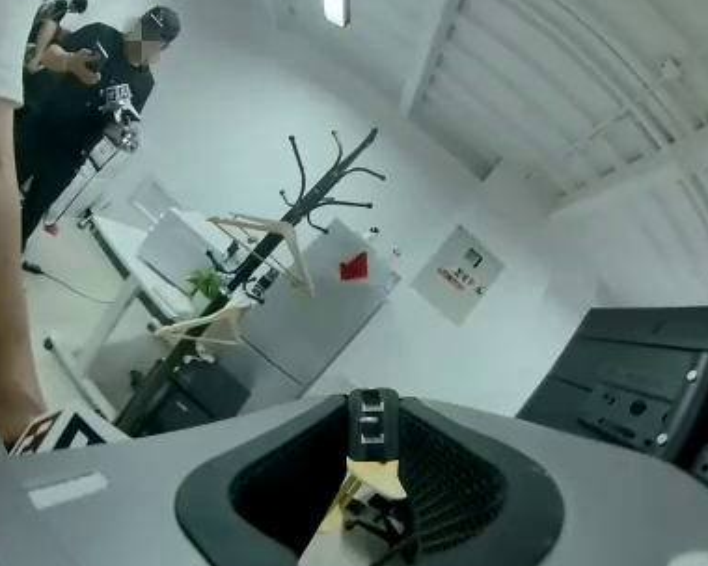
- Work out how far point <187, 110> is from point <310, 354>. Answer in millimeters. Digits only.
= 2426
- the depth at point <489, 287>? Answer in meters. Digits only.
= 1.912
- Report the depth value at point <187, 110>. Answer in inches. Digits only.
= 83.6
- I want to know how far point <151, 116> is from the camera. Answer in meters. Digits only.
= 2.095
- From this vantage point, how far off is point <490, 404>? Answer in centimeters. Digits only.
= 191.4
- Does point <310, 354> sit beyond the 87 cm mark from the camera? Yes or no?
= Yes.
